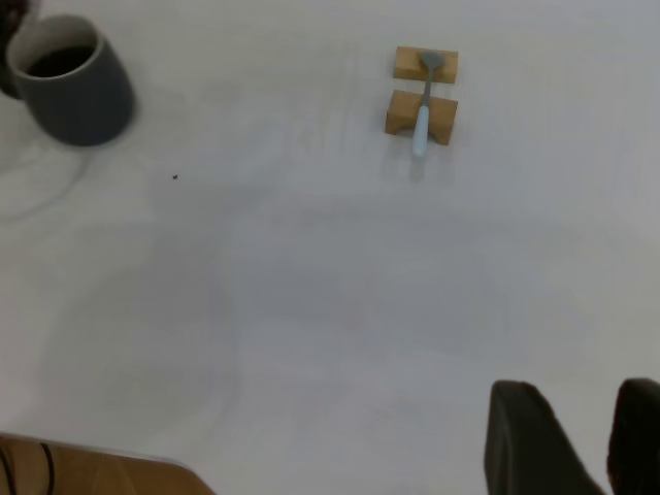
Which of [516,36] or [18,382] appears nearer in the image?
[18,382]

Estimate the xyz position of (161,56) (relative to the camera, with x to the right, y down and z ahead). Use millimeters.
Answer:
(-164, -199, 636)

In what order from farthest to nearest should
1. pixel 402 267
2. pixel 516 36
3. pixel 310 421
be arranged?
pixel 516 36
pixel 402 267
pixel 310 421

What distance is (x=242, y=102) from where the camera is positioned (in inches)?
23.88

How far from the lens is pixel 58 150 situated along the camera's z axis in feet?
1.900

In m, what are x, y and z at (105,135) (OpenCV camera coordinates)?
(-0.199, -0.107, 0.575)

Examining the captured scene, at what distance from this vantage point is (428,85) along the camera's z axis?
1.976ft

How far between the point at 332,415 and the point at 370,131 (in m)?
0.269

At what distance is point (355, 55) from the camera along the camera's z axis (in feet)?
2.086

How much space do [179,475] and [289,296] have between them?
0.155 meters

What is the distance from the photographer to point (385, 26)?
65.6cm

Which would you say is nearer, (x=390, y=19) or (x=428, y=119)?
(x=428, y=119)

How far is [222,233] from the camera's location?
1.756ft

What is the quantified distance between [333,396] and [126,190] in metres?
0.261

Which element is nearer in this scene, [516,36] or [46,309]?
[46,309]

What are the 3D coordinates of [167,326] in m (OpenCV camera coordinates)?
(-0.124, 0.058, 0.495)

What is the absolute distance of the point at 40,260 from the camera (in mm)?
524

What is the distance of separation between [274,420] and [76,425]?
14.3 cm

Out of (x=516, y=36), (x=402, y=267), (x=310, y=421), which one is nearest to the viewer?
(x=310, y=421)

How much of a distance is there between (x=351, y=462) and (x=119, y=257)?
0.252 meters

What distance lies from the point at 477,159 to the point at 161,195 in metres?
0.286

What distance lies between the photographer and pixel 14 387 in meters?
0.472

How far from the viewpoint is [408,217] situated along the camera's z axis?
54.3 cm
